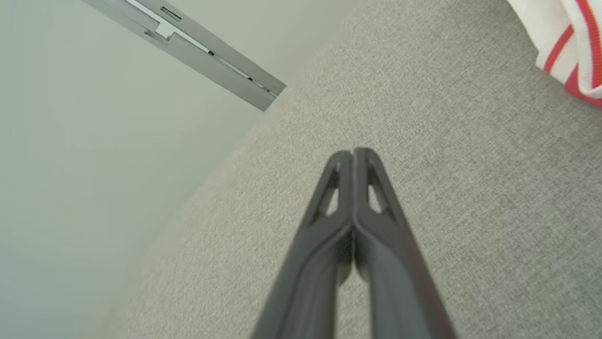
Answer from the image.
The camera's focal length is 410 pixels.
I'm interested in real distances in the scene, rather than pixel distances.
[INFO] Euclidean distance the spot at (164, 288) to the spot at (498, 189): 35.0 centimeters
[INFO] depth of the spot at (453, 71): 22.9 centimeters
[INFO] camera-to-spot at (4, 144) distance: 80.6 centimeters
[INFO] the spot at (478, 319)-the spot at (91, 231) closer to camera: The spot at (478, 319)
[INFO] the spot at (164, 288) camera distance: 42.8 centimeters
